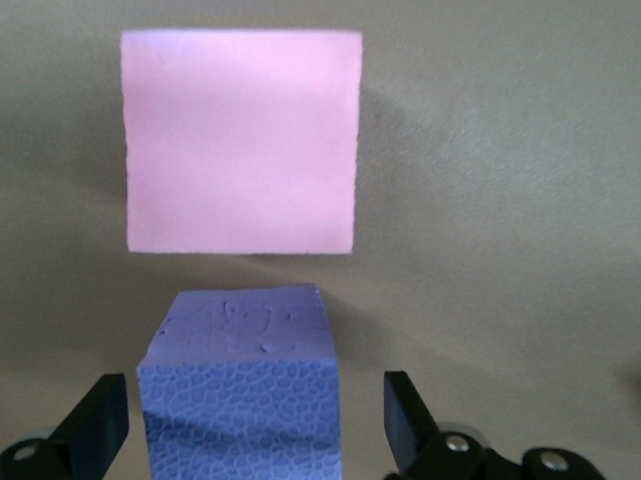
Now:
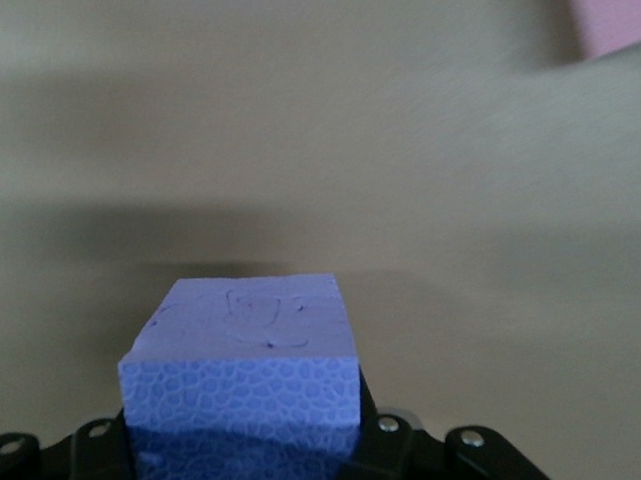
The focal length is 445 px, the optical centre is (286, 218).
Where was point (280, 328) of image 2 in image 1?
moved
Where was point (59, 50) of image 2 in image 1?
out of view
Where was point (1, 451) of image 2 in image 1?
on the gripper
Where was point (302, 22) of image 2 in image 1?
out of view
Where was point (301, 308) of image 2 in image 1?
moved
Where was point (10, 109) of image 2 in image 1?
out of view
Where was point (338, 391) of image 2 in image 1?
moved
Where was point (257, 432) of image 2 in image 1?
moved
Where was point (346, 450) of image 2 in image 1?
on the gripper
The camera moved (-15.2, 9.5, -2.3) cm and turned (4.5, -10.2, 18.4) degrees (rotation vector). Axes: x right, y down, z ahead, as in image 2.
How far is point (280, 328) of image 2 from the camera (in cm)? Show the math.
Match in image 1: it moved, so can't triangulate
Estimated depth ≈ 12.3 cm
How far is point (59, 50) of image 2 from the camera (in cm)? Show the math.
Match in image 1: out of view, so can't triangulate
Estimated depth ≈ 23.7 cm
